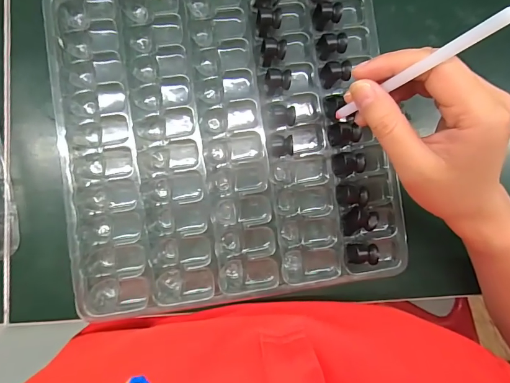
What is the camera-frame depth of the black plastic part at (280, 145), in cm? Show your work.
Edge pixels: (270, 146), (293, 145)
Real size across the view ~ 1.8 cm
Size in the image = sqrt((293 - 270)**2 + (146 - 145)**2) = 23 px
Focal length ~ 370 px
Depth = focal length * real size / size in the image = 370 * 1.8 / 23 = 29.0 cm
